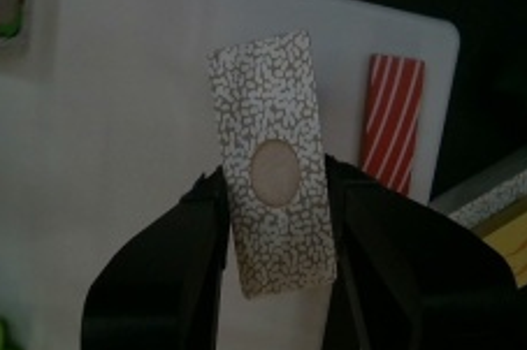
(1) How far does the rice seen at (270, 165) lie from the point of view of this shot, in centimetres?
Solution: 12.6 centimetres, roughly.
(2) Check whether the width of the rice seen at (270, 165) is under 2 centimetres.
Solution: no
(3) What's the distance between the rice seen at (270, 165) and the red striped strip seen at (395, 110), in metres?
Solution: It's about 0.094 metres.
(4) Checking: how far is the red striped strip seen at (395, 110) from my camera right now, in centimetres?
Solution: 18.9 centimetres.
